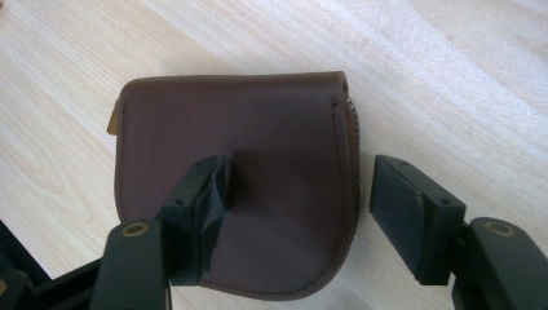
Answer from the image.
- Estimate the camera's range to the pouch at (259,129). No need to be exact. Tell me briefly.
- 11 centimetres, roughly.
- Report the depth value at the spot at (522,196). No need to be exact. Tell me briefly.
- Estimated at 10 centimetres.
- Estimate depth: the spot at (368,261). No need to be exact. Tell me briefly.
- The depth is 12 centimetres.
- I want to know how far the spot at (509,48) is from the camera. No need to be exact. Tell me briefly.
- Depth: 10 centimetres.
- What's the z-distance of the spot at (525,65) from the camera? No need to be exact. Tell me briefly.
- It's 10 centimetres away.
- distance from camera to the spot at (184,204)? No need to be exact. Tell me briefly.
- The depth is 7 centimetres.
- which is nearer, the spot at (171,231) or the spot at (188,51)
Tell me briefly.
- Should be the spot at (171,231).
